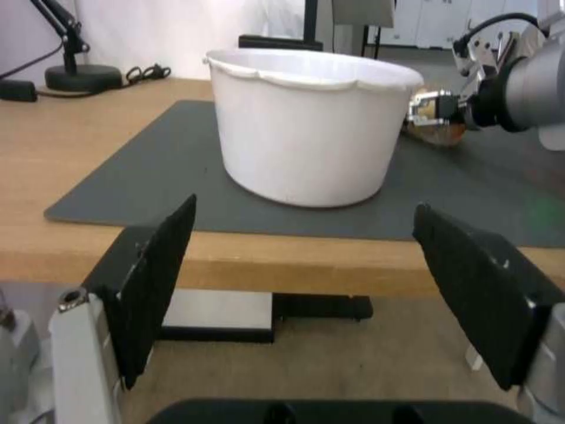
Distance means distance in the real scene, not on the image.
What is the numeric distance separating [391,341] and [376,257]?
3.628 ft

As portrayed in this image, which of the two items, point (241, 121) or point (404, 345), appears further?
point (404, 345)

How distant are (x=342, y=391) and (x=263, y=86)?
1.007 metres

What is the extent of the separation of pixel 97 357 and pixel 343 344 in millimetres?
1214

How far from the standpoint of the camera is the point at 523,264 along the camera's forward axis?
7.9 cm

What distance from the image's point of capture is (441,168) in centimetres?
39.2

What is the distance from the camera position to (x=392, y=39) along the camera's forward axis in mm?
2597

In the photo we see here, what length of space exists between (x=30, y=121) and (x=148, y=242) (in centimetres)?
50.0

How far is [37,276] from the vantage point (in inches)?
9.06

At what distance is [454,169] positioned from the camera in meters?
0.391

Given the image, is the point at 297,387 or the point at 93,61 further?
the point at 297,387

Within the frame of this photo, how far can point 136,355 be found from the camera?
0.278 feet

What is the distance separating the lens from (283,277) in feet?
0.745

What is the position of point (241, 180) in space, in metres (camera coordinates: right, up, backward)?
(-0.041, 0.025, -0.294)

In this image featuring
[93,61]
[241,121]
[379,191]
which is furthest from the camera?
[93,61]

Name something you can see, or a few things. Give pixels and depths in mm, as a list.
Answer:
- mat (306,219): 273 mm

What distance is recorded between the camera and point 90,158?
347 millimetres

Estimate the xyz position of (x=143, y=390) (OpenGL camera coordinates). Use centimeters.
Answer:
(-49.0, -47.1, -100.8)
